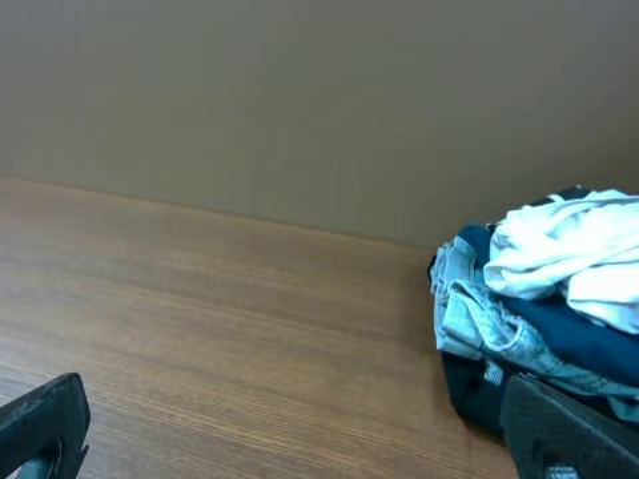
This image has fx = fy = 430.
Operator: The point at <446, 285> closer than 9.5 inches to the lens?
Robot: No.
Operator: How far into the scene is the point at <55, 127>, counting from the camera? A rough figure will do.
Robot: 26 inches.
Operator: At what distance from the camera does the point at <163, 67> appear? A rough figure will do.
Robot: 23 inches.
Operator: I'd like the distance from the camera to the point at <278, 68>. A rough figure will do.
Robot: 22 inches.
Operator: Depth reading at the point at <143, 61>? A rough figure will do.
Robot: 23 inches.
